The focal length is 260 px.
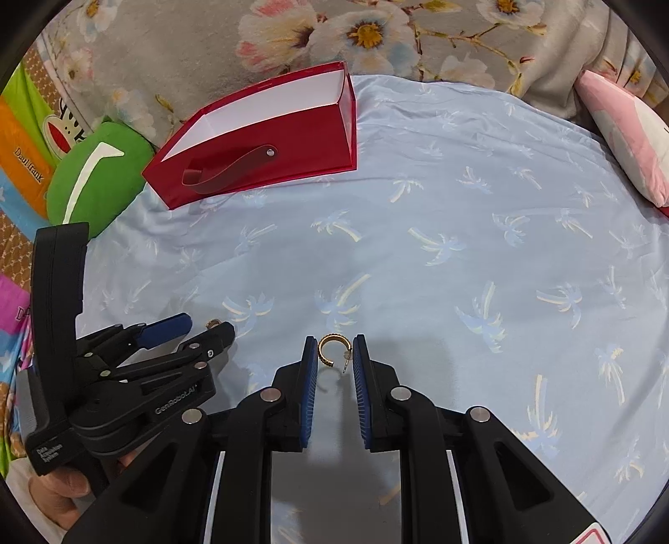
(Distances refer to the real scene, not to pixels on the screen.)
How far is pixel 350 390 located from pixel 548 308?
0.163 m

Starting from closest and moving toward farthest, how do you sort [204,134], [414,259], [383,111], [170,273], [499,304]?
[499,304]
[414,259]
[170,273]
[383,111]
[204,134]

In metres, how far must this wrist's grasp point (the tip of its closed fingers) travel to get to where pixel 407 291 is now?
0.085

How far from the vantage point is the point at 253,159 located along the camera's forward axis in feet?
0.947

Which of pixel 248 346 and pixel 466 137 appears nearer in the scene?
pixel 248 346

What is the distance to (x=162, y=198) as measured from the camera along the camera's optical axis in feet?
1.142

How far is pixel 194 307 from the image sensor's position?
0.222 meters

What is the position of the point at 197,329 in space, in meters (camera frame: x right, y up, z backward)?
(-0.124, -0.043, -0.206)

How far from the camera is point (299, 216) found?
0.268m

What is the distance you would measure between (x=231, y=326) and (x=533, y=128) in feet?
1.859

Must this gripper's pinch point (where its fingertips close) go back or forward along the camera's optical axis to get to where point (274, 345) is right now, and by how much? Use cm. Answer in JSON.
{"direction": "forward", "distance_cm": 5.5}

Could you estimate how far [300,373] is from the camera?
8.9 cm

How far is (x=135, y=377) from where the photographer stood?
0.095 m

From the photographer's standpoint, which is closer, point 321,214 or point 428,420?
point 428,420

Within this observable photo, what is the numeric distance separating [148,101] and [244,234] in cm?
53.2

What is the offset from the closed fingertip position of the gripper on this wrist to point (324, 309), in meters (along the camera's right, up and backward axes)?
(-0.010, 0.015, -0.065)

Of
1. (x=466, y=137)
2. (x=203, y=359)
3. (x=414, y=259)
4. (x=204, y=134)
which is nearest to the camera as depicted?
(x=203, y=359)

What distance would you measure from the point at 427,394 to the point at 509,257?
0.137m

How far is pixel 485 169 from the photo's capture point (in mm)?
267

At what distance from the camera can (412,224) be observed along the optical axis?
231 millimetres

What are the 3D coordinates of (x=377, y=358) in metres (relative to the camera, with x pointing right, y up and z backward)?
(0.027, -0.051, -0.163)

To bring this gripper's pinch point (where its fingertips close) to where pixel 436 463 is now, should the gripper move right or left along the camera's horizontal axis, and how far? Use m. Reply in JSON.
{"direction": "right", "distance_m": 0.022}

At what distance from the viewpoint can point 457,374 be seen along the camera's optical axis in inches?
5.67

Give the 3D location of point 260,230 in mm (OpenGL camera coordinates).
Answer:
(-82, 55, -270)

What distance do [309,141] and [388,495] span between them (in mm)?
337

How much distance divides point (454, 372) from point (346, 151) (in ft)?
0.870

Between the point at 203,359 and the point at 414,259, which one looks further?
the point at 414,259
